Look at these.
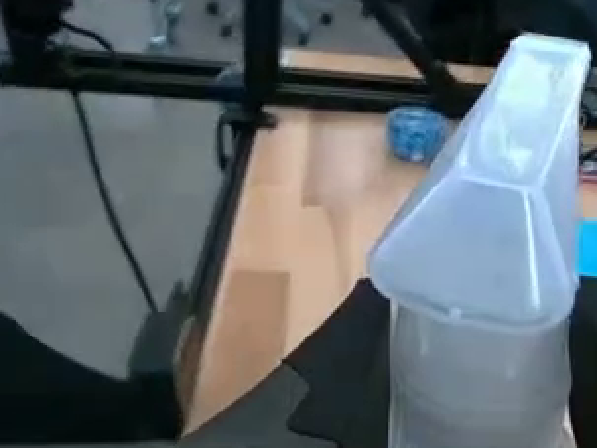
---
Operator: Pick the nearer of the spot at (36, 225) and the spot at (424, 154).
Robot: The spot at (424, 154)
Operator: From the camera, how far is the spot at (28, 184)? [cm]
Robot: About 225.6 cm
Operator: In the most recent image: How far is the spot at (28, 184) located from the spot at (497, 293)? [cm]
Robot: About 234.1 cm
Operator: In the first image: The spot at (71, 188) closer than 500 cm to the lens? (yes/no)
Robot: Yes
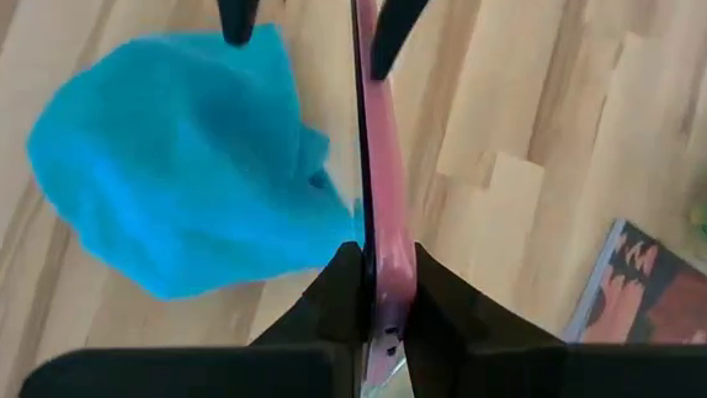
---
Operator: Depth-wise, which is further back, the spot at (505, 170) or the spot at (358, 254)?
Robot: The spot at (505, 170)
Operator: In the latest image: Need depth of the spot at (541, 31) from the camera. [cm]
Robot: About 31.5 cm
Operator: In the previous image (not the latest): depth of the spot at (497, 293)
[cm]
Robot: About 9.1 cm
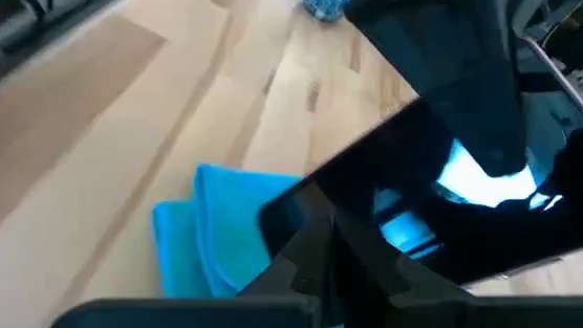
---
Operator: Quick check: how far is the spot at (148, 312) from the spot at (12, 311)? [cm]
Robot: About 14.5 cm
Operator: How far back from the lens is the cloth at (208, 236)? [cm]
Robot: About 18.4 cm
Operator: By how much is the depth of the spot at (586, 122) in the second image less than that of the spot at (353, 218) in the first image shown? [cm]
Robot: 25.3 cm
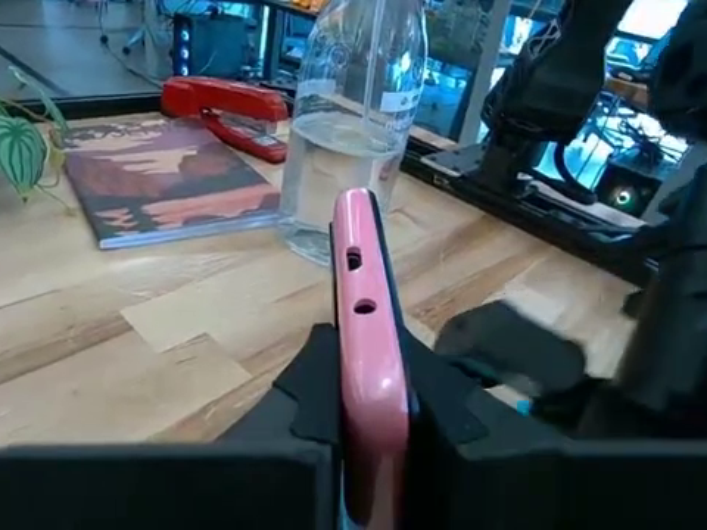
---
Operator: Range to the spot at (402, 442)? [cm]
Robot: About 7.7 cm
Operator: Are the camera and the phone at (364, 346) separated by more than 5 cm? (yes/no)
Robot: Yes
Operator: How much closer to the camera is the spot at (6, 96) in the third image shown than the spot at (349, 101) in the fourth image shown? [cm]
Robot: 12.4 cm
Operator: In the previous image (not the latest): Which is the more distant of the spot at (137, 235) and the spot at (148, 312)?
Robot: The spot at (137, 235)
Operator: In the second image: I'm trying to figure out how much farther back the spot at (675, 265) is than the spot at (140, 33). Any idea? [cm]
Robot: About 10.4 cm
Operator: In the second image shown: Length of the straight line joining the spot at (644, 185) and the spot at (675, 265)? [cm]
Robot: About 7.5 cm
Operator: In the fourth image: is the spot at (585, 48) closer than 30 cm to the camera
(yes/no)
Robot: No
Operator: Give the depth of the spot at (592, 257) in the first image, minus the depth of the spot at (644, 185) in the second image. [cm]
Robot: 18.5 cm
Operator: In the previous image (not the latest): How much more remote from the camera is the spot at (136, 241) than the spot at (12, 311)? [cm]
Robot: About 3.7 cm
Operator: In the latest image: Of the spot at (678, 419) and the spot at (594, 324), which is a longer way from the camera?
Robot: The spot at (594, 324)
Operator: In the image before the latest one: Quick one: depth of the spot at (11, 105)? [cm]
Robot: About 18.7 cm
